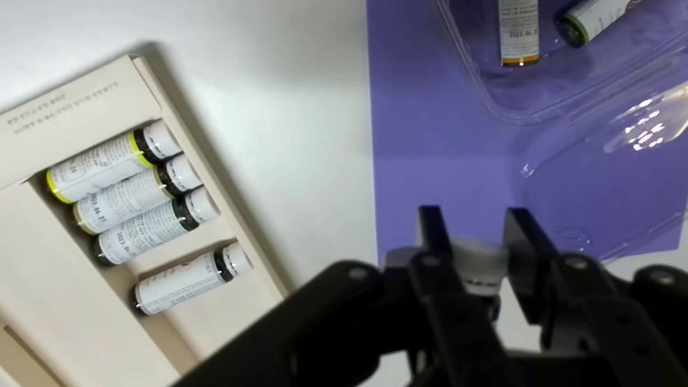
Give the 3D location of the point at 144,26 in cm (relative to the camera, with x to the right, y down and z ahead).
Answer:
(-11.6, -9.8, 30.6)

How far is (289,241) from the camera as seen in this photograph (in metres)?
0.37

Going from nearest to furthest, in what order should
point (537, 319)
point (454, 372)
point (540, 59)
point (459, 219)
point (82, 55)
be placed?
point (454, 372) → point (537, 319) → point (82, 55) → point (540, 59) → point (459, 219)

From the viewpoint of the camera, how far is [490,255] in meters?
0.15

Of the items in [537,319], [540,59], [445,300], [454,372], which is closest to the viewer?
[454,372]

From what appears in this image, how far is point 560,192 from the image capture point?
1.248 ft

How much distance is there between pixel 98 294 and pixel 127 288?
0.070ft

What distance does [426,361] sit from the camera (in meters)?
0.10

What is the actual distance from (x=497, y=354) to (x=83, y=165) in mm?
288

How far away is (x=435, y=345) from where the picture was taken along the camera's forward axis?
0.09 meters

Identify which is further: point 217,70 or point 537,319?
point 217,70

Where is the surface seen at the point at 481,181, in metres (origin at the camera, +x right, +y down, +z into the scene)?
(0.102, -0.009, 0.369)

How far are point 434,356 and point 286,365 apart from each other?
0.03 m

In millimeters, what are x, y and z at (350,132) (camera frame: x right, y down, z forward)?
(5, -41, 345)

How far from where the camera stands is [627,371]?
0.08 metres

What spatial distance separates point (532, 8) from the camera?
0.29 m

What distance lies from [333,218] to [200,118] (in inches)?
4.42

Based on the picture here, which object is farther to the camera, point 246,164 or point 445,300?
point 246,164

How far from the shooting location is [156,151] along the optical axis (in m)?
0.31

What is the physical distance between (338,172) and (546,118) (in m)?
0.15

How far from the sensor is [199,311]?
1.239 ft

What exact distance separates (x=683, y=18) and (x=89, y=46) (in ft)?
1.28
